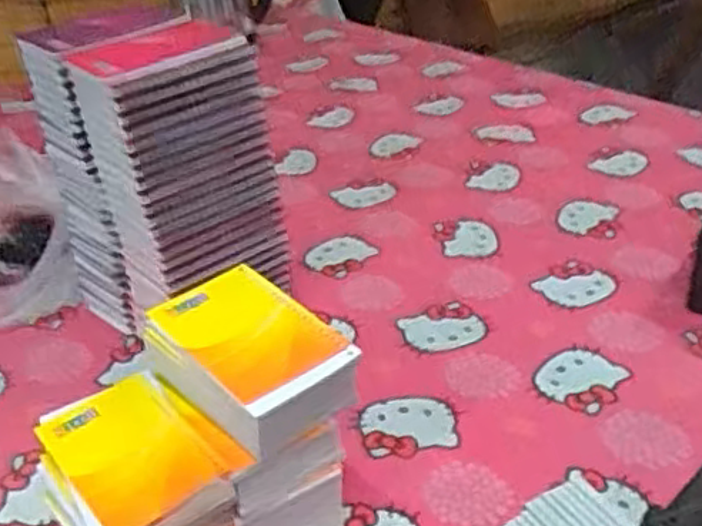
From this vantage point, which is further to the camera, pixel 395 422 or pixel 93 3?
pixel 93 3

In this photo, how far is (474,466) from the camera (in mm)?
676

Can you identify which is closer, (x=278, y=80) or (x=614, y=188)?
(x=614, y=188)

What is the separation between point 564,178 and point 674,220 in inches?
6.13

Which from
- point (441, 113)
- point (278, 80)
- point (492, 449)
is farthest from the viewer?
point (278, 80)

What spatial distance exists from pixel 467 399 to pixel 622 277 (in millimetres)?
247

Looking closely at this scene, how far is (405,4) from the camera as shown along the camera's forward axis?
2.072 meters

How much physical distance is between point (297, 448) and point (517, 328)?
335mm

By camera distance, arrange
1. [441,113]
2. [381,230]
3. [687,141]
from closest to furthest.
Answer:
[381,230], [687,141], [441,113]

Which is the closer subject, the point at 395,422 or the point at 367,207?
the point at 395,422

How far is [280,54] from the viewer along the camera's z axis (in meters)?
1.519

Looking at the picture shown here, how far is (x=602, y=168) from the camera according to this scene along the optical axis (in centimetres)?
109.4

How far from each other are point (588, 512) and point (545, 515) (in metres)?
0.026

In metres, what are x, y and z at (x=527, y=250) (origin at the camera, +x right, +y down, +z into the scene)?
(0.193, -0.014, 0.940)

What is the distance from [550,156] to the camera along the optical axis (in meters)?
1.135

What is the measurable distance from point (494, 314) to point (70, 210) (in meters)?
0.425

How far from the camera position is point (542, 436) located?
27.53 inches

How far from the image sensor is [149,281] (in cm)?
81.8

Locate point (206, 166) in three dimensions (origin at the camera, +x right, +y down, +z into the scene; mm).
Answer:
(-126, -85, 756)

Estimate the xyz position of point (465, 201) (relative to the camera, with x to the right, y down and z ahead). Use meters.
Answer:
(0.139, -0.074, 1.042)

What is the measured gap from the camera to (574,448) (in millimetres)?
684

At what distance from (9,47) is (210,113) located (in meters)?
0.963

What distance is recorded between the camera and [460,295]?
879 millimetres
